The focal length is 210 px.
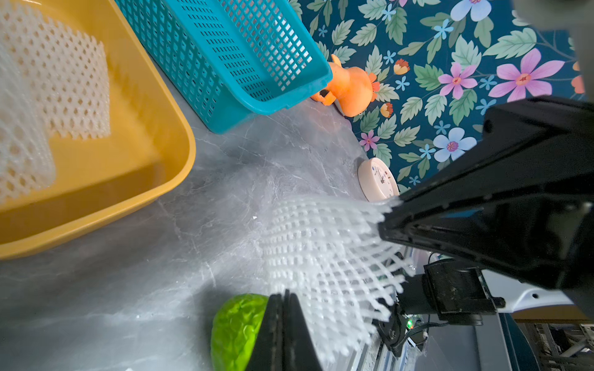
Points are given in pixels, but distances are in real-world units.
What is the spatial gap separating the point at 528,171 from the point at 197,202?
0.826 ft

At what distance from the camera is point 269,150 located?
13.81 inches

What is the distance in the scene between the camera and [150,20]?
0.218m

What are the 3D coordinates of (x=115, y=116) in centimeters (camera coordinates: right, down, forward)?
(-17.5, -6.7, 21.2)

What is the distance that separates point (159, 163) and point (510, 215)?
0.889ft

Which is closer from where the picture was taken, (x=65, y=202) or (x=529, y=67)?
(x=65, y=202)

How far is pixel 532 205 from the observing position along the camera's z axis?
0.287ft

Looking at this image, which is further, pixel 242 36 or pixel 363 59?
pixel 363 59

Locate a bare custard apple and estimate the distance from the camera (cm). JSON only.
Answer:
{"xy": [238, 327], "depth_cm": 15.6}

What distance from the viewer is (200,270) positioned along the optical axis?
8.40 inches

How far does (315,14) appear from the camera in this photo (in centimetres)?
62.4

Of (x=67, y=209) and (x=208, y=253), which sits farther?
(x=208, y=253)

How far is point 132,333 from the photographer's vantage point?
0.539ft

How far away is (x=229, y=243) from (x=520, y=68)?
0.671 meters

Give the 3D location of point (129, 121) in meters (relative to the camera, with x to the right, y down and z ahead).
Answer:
(-0.165, -0.064, 0.217)

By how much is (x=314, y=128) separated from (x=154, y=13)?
335mm

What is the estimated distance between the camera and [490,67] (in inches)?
18.37

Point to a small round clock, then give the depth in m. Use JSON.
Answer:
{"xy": [379, 178], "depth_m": 0.513}

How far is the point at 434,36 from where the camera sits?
498 mm
